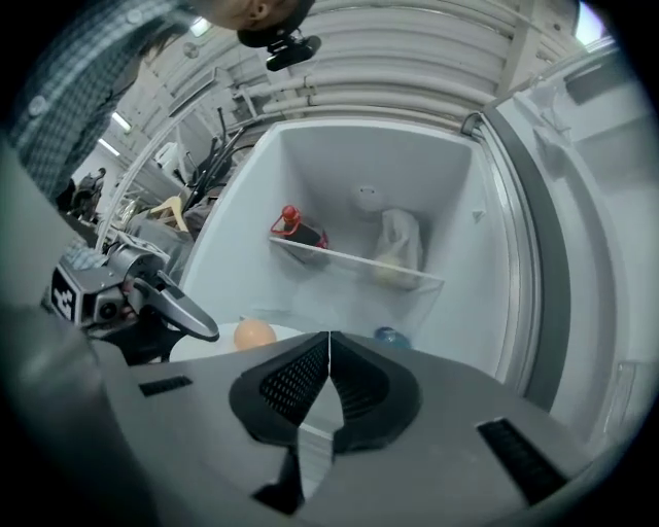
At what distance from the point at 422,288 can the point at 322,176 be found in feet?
1.332

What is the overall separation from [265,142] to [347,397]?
0.435 meters

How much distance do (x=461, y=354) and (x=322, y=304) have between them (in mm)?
469

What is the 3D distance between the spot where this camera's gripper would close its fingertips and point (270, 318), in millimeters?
414

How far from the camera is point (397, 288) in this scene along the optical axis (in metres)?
0.496

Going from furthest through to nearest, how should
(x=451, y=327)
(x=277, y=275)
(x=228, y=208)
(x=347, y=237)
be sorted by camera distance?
1. (x=347, y=237)
2. (x=277, y=275)
3. (x=228, y=208)
4. (x=451, y=327)

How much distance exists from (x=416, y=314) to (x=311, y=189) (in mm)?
477

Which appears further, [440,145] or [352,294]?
[352,294]

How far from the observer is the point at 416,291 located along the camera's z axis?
0.407 metres

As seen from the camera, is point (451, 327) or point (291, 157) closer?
point (451, 327)

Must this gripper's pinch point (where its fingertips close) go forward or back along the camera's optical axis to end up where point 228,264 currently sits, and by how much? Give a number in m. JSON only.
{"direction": "forward", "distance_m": 0.168}

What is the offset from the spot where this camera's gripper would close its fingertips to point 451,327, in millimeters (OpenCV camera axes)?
(211, 60, 104)

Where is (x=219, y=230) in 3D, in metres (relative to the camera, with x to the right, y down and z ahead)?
(-0.194, -0.054, 0.242)

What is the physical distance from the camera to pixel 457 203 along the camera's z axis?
0.261m

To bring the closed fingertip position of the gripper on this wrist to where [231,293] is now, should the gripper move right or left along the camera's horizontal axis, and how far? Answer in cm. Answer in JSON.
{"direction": "left", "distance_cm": 20.1}

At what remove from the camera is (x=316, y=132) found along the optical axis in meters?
0.284

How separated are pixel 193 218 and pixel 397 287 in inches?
29.63

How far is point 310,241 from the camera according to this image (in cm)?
39.6

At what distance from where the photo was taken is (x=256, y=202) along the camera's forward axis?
311 millimetres

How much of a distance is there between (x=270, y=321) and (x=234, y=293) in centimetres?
20.1

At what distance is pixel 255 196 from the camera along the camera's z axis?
0.303 m

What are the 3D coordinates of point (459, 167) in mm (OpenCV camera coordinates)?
(263, -189, 233)

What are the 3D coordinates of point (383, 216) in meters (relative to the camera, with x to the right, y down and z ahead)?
(0.159, -0.129, 0.438)

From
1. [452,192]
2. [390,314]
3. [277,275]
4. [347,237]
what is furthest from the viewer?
[347,237]

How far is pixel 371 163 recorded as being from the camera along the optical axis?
319 millimetres

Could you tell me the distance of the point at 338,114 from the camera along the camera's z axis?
274 millimetres
